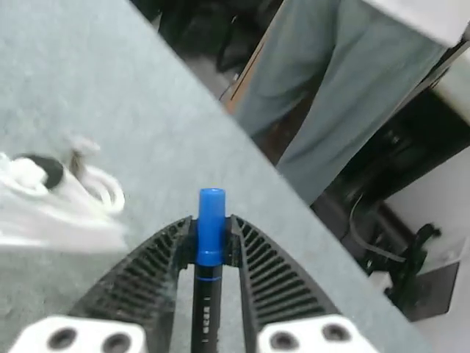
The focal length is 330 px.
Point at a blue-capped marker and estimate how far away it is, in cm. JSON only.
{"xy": [211, 209], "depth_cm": 13.5}
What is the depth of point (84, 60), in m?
0.542
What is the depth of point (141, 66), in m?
0.592
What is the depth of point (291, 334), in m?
0.074
